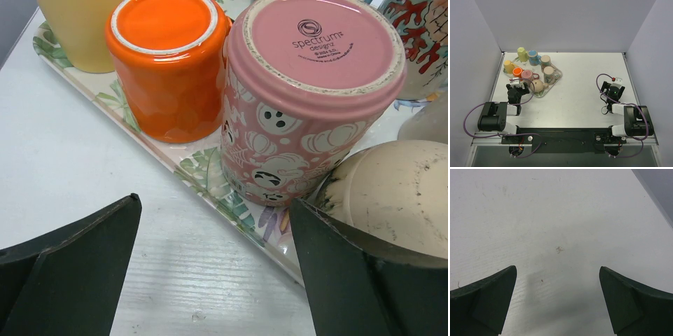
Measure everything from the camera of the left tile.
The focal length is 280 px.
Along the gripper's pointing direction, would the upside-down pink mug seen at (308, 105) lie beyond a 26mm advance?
no
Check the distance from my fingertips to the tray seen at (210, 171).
7.7cm
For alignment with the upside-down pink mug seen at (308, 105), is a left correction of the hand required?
no
